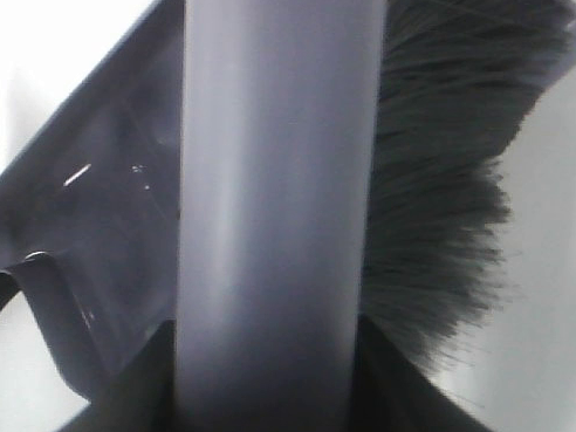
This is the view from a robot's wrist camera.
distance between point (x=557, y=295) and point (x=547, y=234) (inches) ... 0.6
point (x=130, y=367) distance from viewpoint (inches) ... 3.7
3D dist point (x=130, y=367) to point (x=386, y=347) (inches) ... 1.7
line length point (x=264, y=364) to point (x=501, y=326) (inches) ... 3.8
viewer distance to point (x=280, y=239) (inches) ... 3.4
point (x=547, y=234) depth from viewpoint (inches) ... 6.1
